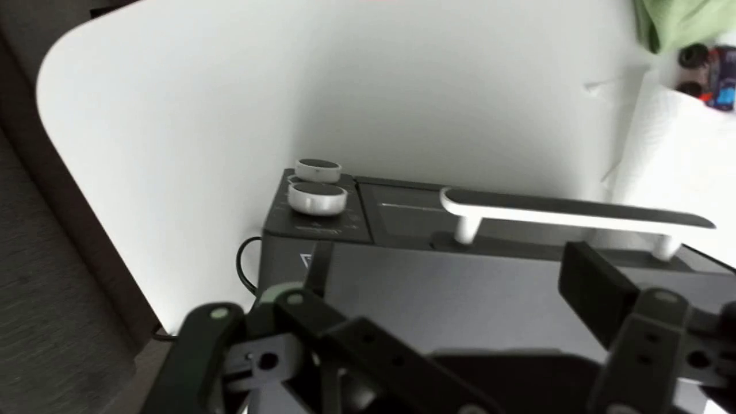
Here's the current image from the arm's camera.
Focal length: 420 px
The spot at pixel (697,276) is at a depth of 30 centimetres.
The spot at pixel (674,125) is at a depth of 49 centimetres.
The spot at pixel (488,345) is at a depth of 30 centimetres.
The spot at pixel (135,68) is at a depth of 44 centimetres.
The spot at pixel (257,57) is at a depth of 45 centimetres.
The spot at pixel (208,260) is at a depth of 49 centimetres.
